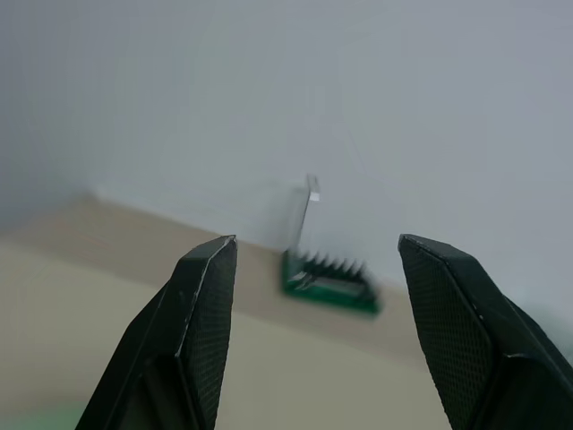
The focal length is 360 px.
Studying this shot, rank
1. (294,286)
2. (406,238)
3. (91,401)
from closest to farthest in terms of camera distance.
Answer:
(91,401)
(406,238)
(294,286)

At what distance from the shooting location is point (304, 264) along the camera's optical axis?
58.6 centimetres

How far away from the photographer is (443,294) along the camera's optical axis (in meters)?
0.075

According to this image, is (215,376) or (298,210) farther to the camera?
(298,210)

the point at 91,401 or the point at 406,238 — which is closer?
the point at 91,401

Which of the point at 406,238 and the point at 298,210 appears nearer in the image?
the point at 406,238

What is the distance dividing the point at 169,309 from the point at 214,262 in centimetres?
1.7

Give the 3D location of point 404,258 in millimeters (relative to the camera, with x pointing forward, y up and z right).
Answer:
(103, -12, 34)

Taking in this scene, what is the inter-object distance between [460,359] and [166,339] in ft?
0.182

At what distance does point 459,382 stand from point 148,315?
0.062 m

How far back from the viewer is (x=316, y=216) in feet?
1.996

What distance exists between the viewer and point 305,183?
0.598 meters

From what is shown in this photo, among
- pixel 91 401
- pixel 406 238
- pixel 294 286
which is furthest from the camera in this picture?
pixel 294 286

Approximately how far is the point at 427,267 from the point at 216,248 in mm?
51

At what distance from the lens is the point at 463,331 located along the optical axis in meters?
0.067

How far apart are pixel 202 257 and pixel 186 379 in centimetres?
2.6

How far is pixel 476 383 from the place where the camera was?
0.063m

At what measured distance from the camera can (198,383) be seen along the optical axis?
2.58 inches

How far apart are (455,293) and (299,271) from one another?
0.502 meters

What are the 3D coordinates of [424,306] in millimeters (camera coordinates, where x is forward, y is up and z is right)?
(87, -22, 34)

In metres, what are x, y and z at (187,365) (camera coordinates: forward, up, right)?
(0.061, -0.026, -0.017)

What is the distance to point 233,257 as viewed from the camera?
0.100 meters

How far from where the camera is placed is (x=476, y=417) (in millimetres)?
63
